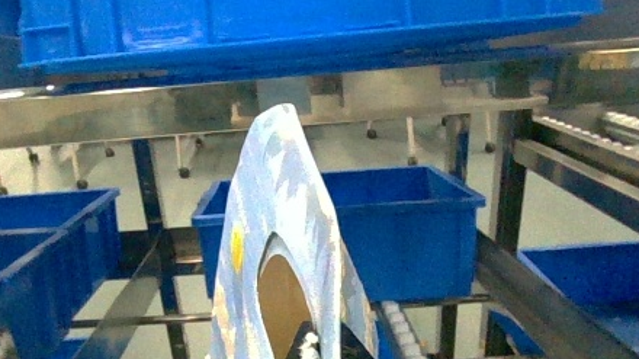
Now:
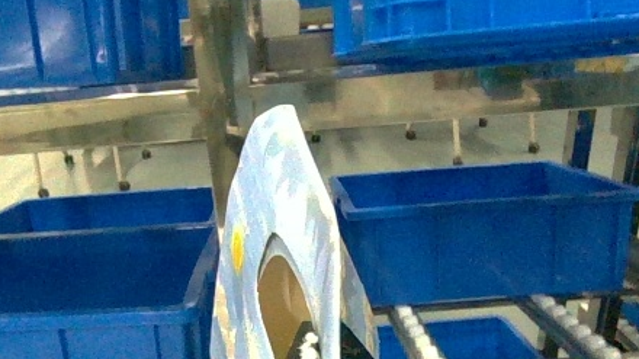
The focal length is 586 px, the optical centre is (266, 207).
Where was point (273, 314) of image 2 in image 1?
moved
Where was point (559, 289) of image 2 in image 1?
[410, 297]
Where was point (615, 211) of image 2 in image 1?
[458, 218]
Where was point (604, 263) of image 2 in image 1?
[453, 271]
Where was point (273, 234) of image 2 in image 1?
moved
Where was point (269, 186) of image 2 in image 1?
moved
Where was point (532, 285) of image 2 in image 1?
[382, 292]
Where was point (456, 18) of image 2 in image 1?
[86, 44]
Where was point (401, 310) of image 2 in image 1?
hidden
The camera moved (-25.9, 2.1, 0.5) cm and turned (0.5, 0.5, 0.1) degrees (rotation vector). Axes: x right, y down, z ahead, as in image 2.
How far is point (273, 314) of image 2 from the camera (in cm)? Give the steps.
Match in image 1: it moved, so can't triangulate
Estimated depth ~ 13.9 cm
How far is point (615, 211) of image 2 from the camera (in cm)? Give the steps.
Match in image 1: (458, 218)
Lens distortion: small
Corrected for the turn = (458, 218) rotated by (-0.5, -0.5, -0.1) degrees = (452, 223)
Disparity in x = 452 - 615 = -163 px
Pixels from centre = 452 - 266 = 186 px
Depth = (focal length * move right - pixels from centre * move ahead) / disparity = (586 * (-25.9) - 186 * 0.5) / (-163) = (-15177.4 - 93) / (-163) = -15270.4 / (-163) = 93.7 cm
